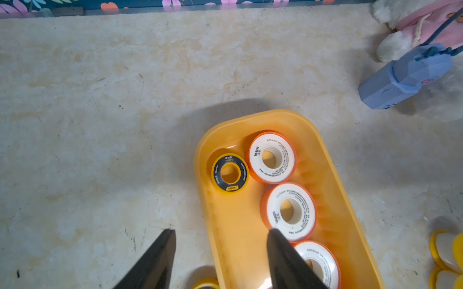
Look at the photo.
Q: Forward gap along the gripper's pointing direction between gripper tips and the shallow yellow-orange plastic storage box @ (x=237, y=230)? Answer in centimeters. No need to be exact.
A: 9
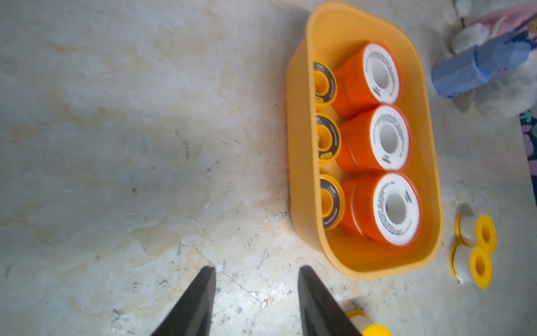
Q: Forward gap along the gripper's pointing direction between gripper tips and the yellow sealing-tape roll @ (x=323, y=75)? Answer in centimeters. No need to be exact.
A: 19
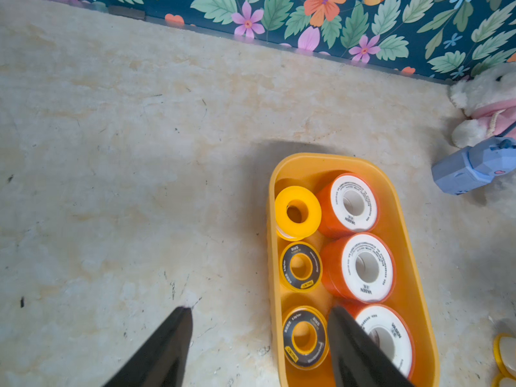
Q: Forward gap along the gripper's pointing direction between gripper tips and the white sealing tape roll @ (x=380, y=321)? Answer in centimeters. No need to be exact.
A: 8
